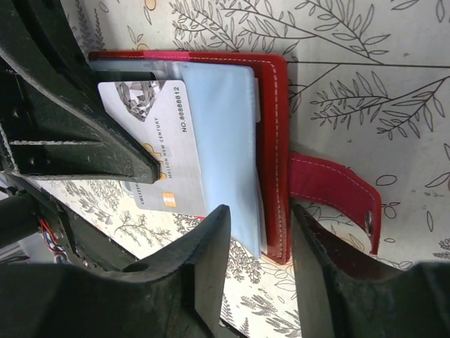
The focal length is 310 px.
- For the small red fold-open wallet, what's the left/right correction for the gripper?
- right 18 millimeters
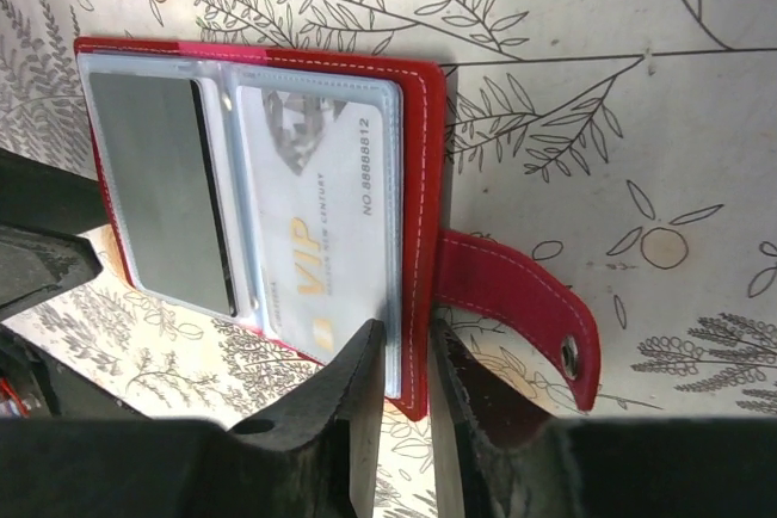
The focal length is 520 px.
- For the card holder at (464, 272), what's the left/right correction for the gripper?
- right 16 millimeters
